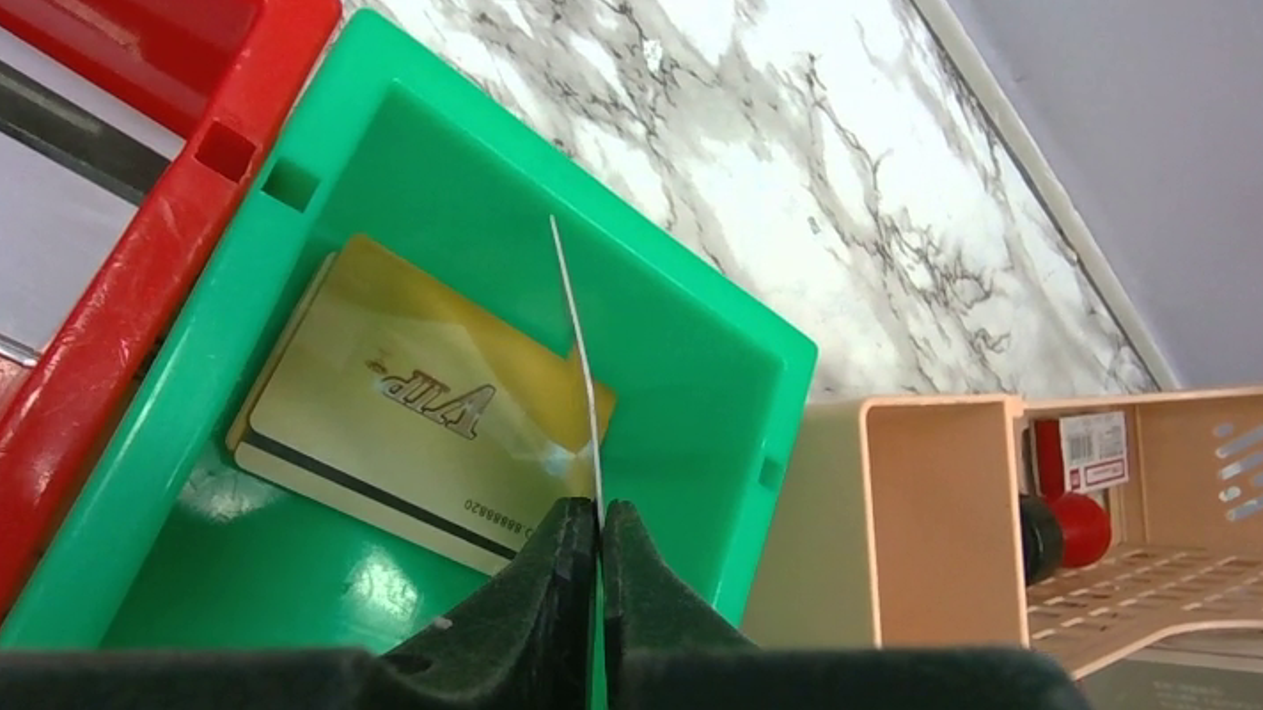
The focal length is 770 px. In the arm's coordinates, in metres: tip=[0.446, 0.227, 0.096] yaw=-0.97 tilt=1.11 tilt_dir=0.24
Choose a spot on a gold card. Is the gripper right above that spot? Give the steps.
Gold card: pixel (415, 416)
Where the gripper would land: (473, 515)
Gap right in the image ≈ -0.015 m
Gap up in the image ≈ 0.025 m
Image right, in the arm's axes = (cos(yaw), sin(yaw)) = (cos(-0.97), sin(-0.97)) = (0.565, -0.825)
Image up, in the arm's axes = (-sin(yaw), cos(yaw)) = (0.825, 0.565)
Move = gap right × image right + gap up × image up = -0.015 × (0.565, -0.825) + 0.025 × (0.825, 0.565) = (0.012, 0.026) m
New position = tip + move = (0.446, 0.227) + (0.012, 0.026) = (0.458, 0.253) m
Length of the move = √(0.012² + 0.026²) = 0.029 m
Lined up (within 0.02 m)? 0.029 ≥ 0.02, so no
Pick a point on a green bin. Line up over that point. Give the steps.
Green bin: pixel (197, 561)
Where the gripper would land: (473, 515)
Gap right in the image ≈ -0.061 m
Gap up in the image ≈ -0.009 m
Image right, in the arm's axes = (cos(yaw), sin(yaw)) = (cos(-0.97), sin(-0.97)) = (0.565, -0.825)
Image up, in the arm's axes = (-sin(yaw), cos(yaw)) = (0.825, 0.565)
Move = gap right × image right + gap up × image up = -0.061 × (0.565, -0.825) + (-0.009) × (0.825, 0.565) = (-0.042, 0.045) m
New position = tip + move = (0.446, 0.227) + (-0.042, 0.045) = (0.404, 0.272) m
Length of the move = √((-0.042)² + 0.045²) = 0.062 m
Already lined up (within 0.02 m)? 0.062 ≥ 0.02, so no
